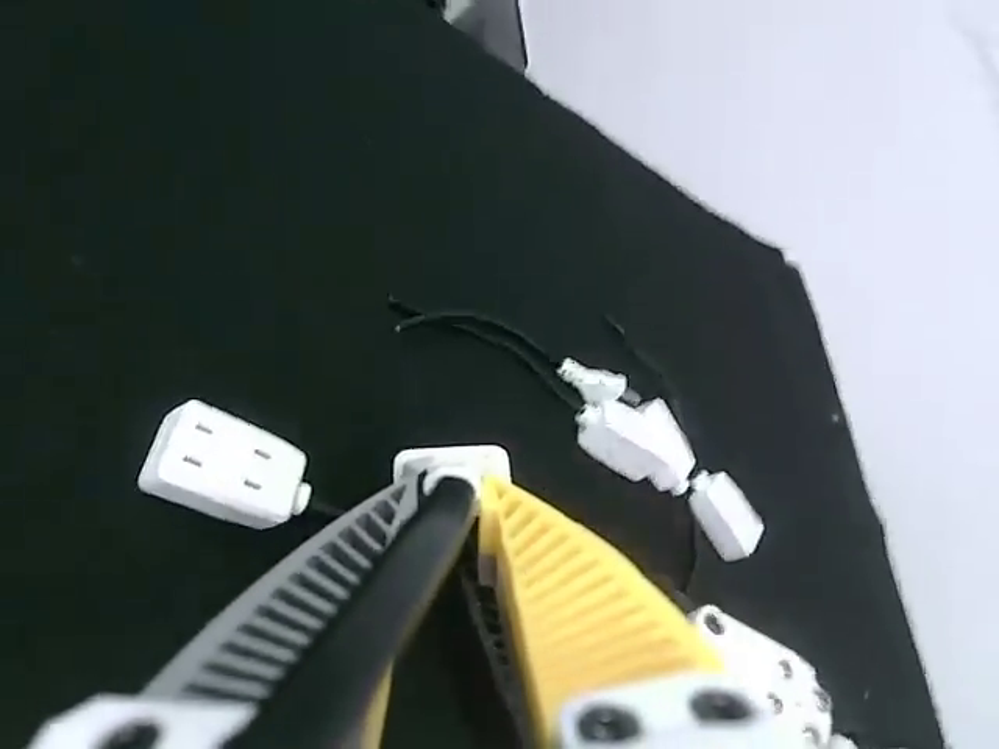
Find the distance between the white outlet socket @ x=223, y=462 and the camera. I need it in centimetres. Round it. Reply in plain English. The estimated depth of the white outlet socket @ x=223, y=462 from the camera is 25 centimetres.
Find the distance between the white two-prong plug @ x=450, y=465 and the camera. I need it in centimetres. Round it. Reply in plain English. The estimated depth of the white two-prong plug @ x=450, y=465 from the camera is 13 centimetres.
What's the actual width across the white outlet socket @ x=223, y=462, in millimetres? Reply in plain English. The real width of the white outlet socket @ x=223, y=462 is roughly 34 millimetres.
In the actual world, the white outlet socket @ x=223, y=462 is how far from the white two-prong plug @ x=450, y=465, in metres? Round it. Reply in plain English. The direct distance between the white outlet socket @ x=223, y=462 and the white two-prong plug @ x=450, y=465 works out to 0.14 metres.
